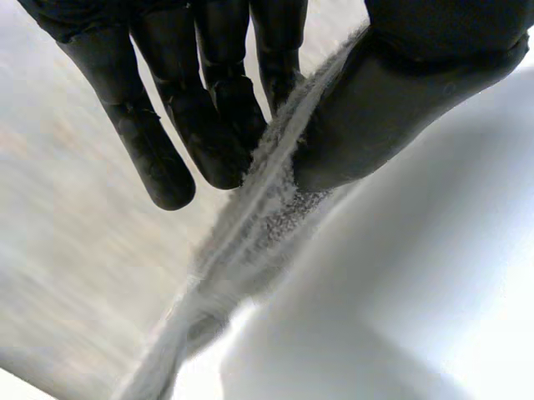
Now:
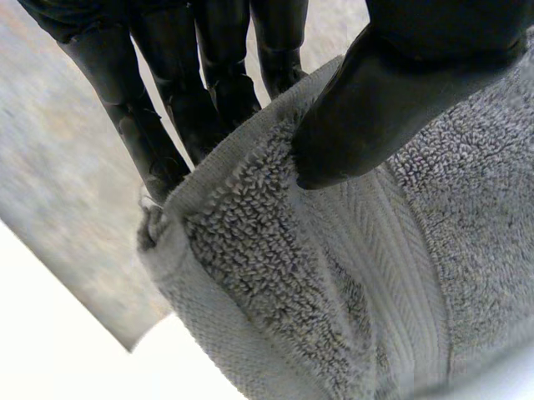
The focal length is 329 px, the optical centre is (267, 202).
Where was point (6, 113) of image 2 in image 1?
out of view
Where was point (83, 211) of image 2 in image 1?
[41, 297]
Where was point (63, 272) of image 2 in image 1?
[33, 373]
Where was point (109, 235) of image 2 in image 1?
[79, 316]
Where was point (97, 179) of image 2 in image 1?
[50, 257]
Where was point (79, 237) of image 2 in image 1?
[44, 327]
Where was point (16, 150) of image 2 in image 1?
out of view
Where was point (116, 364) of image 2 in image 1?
out of view
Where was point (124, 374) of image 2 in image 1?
out of view
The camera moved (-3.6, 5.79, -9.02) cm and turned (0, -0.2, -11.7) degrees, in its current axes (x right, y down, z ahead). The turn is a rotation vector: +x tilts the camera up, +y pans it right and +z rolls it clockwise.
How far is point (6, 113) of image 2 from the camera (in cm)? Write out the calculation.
In image 1: out of view, so can't triangulate
Depth ≈ 55.0 cm
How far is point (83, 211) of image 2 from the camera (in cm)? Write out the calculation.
In image 1: (41, 297)
Lens distortion: small
Without the rotation = (41, 297) rotated by (0, 0.2, 11.7) degrees = (28, 249)
Parallax in x = 28 - 83 = -55 px
Pixels from centre = 28 - 267 = -239 px
Depth = (focal length × move right - pixels from centre × move ahead) / parallax = (329 × (-3.6) - (-239) × (-9.02)) / (-55) = (-1184.4 - 2155.78) / (-55) = -3340.18 / (-55) = 60.7 cm
